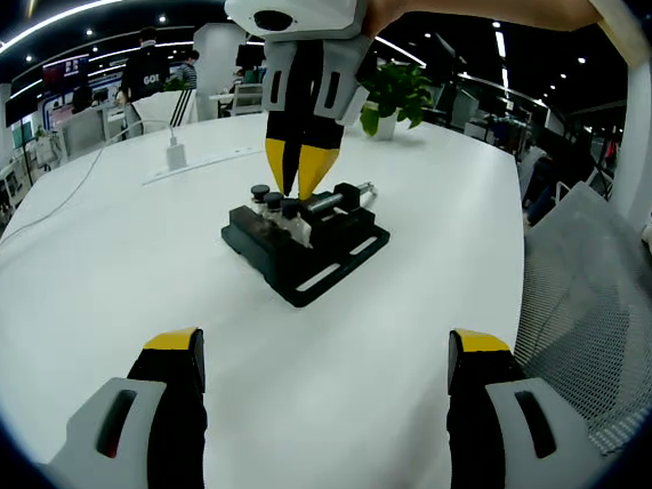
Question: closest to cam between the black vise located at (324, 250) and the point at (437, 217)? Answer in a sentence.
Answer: Looking at the black vise located at (324, 250) and the point at (437, 217), what sits nearer the lens is the black vise located at (324, 250).

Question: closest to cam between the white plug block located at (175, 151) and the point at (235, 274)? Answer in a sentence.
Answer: Looking at the white plug block located at (175, 151) and the point at (235, 274), what sits nearer the lens is the point at (235, 274).

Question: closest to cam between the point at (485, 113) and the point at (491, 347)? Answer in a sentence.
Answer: Looking at the point at (485, 113) and the point at (491, 347), what sits nearer the lens is the point at (491, 347).

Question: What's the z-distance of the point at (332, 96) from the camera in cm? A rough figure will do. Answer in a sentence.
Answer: In camera coordinates, the point at (332, 96) has a depth of 14 centimetres.

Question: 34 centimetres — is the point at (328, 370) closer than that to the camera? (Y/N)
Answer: Y

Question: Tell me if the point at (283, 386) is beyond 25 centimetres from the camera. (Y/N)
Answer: N

